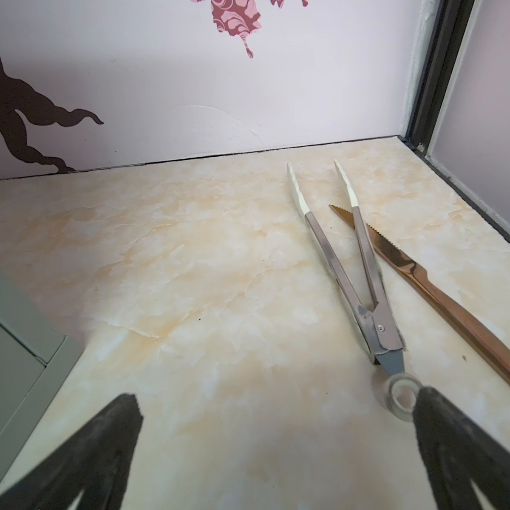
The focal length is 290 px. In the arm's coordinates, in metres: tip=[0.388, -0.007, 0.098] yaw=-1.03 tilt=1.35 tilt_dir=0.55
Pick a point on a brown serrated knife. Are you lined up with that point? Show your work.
Brown serrated knife: pixel (481, 338)
Spot straight below the gripper: (282, 482)
Offset right in the image ~ 0.139 m
Offset up in the image ~ 0.068 m
Image right, in the arm's axes = (cos(yaw), sin(yaw)) = (cos(-1.03), sin(-1.03)) = (0.515, -0.857)
Image up, in the arm's axes = (-sin(yaw), cos(yaw)) = (0.857, 0.515)
Move = offset right * image right + offset up * image up = 0.139 * (0.515, -0.857) + 0.068 * (0.857, 0.515) = (0.130, -0.084) m
Target = tip + move = (0.388, -0.007) + (0.130, -0.084) = (0.518, -0.091) m
Length of the move = sqrt(0.130**2 + (-0.084)**2) = 0.155 m
Lined up (within 0.02 m)? 0.155 >= 0.02, so no
